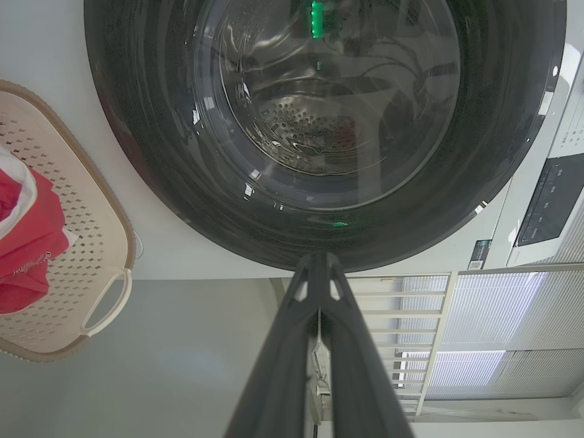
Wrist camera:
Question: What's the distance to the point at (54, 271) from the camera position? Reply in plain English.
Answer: 44.9 cm from the camera.

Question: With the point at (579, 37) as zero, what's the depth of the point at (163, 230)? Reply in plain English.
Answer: The point at (163, 230) sits 21.5 cm further back.

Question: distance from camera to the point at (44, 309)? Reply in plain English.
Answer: Roughly 40.7 cm from the viewpoint.

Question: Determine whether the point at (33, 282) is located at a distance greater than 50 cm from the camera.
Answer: no

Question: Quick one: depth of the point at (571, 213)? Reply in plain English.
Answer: It's 39.1 cm away.

